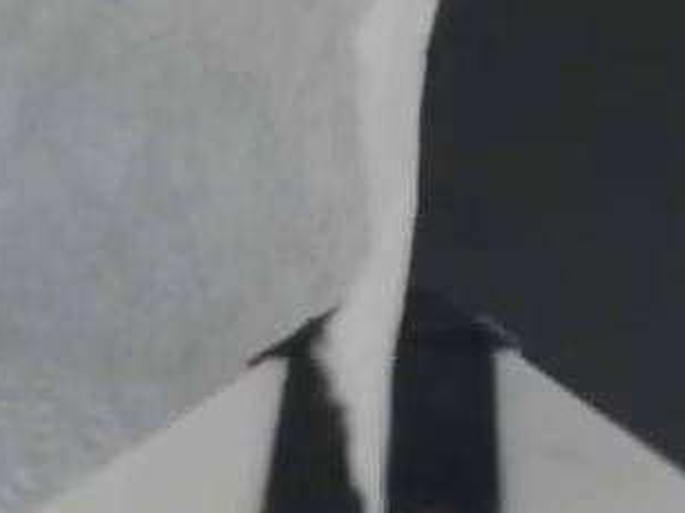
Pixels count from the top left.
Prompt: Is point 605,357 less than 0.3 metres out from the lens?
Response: yes

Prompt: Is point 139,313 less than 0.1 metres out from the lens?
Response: no

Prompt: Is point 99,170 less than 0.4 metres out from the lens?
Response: yes

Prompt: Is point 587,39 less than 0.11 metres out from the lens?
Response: no

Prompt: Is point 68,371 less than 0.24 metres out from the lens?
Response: yes

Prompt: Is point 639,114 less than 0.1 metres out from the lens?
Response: no

